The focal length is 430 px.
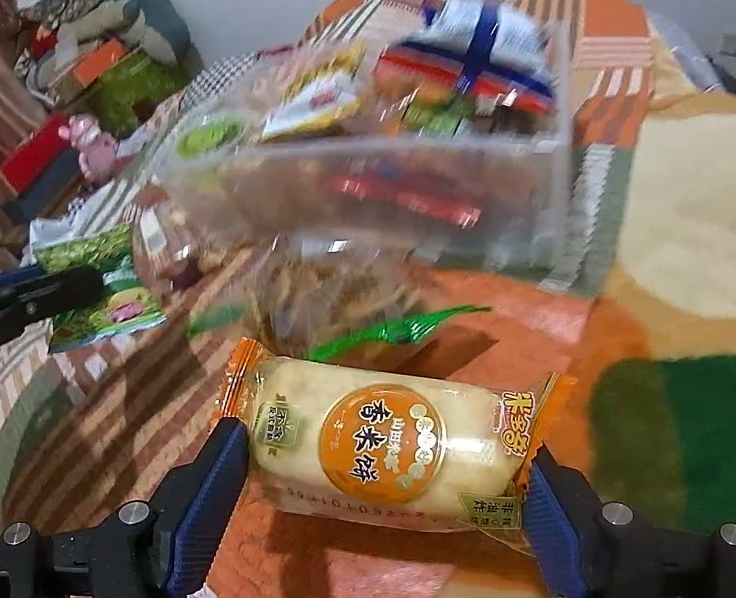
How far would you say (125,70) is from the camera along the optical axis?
51.52 inches

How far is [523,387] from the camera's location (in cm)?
16.0

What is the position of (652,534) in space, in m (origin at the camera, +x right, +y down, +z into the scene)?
(0.054, 0.044, 0.060)

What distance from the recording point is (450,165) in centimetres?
17.7

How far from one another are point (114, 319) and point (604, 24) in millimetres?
674

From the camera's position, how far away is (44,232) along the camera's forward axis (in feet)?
2.21

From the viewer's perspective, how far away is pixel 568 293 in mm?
187

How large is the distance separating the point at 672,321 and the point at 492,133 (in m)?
0.12

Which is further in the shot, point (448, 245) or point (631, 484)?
point (448, 245)

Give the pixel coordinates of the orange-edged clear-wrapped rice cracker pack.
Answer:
[385,444]

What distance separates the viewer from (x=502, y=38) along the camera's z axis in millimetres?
176

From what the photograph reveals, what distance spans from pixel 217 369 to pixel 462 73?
7.62 inches

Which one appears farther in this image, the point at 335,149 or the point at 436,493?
the point at 335,149

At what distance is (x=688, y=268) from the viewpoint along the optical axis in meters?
0.17

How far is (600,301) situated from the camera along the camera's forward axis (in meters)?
0.18

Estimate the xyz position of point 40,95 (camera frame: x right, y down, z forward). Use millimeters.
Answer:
(-1377, -878, 1289)

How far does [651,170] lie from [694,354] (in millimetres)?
123

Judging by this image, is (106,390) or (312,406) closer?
(312,406)
